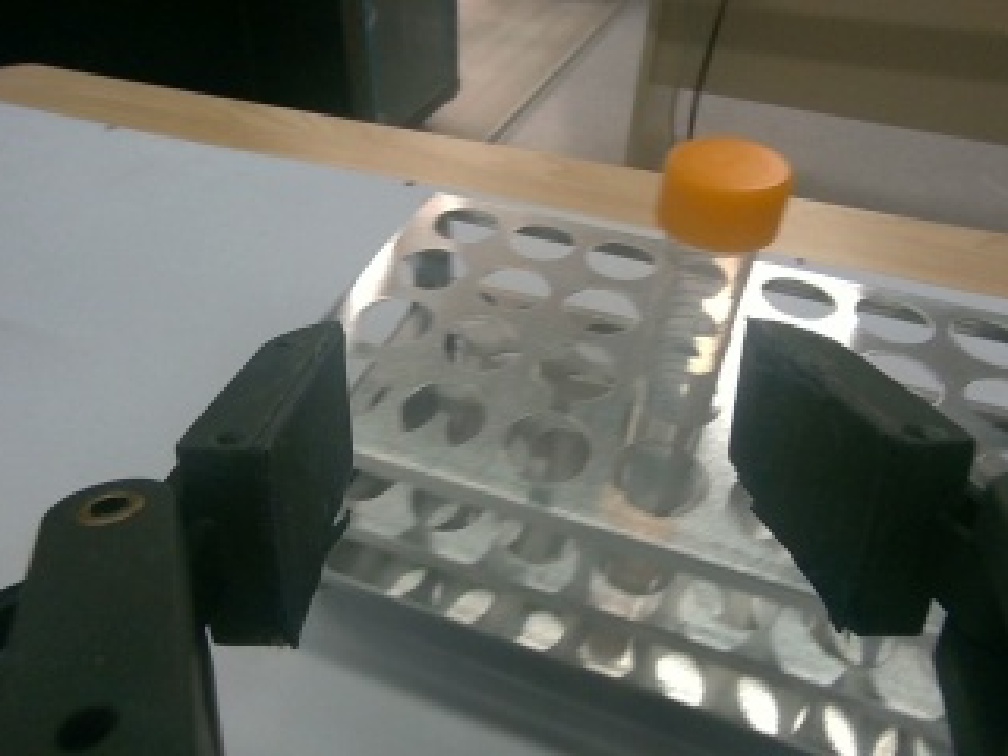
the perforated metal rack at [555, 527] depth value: 0.12m
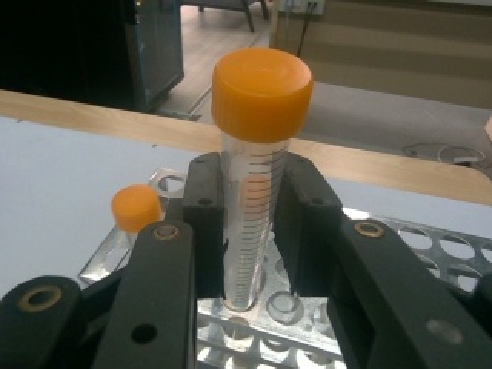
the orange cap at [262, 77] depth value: 0.06m
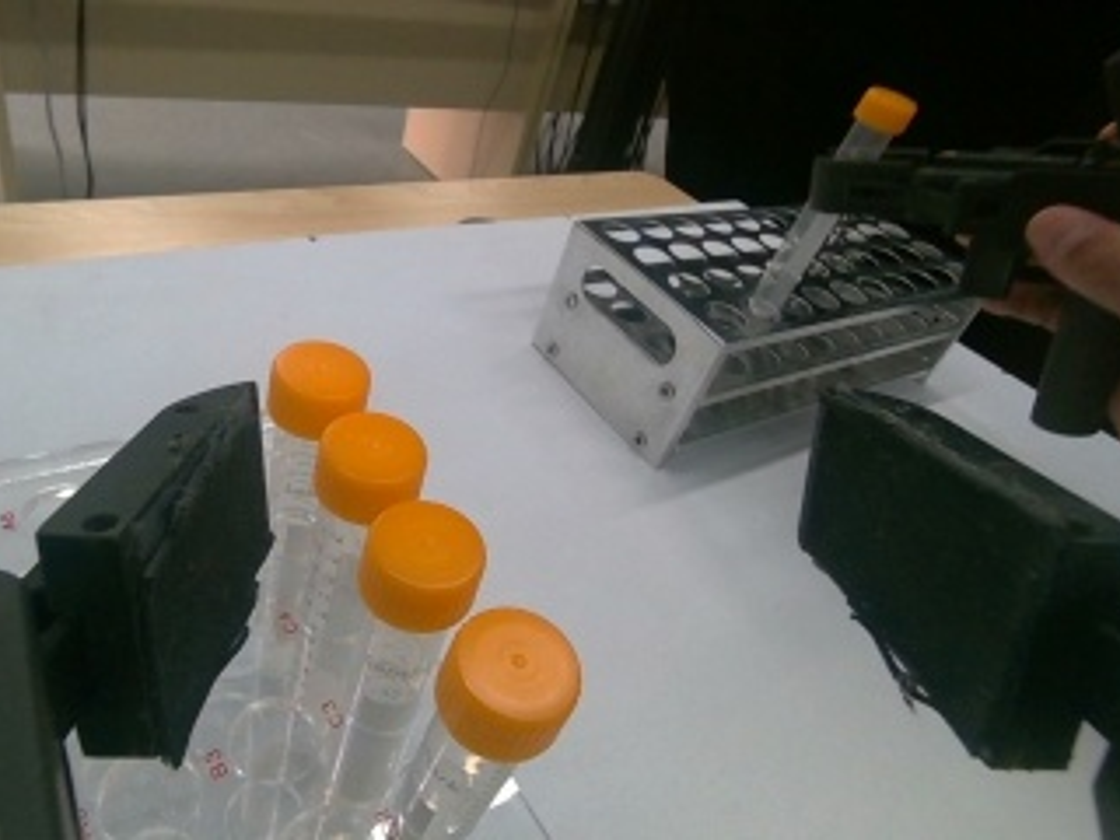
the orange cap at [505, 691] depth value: 0.11m
